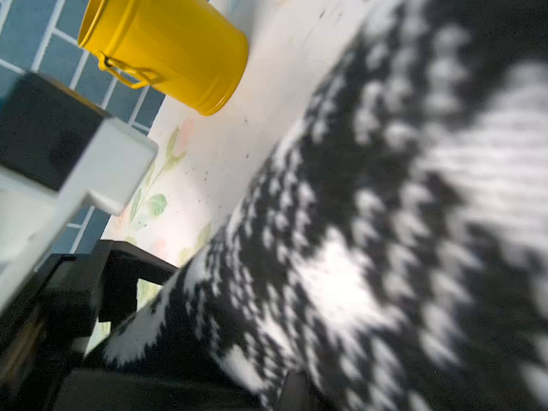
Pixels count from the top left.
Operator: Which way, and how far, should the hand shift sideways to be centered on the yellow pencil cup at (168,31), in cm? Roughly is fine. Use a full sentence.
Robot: The lateral move that lines the hand up with the yellow pencil cup at (168,31) is 11 centimeters left.
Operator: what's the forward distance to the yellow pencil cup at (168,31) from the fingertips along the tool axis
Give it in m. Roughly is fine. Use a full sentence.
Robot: Measured along the approach axis, the fingertips are short of the yellow pencil cup at (168,31) by 0.22 meters.
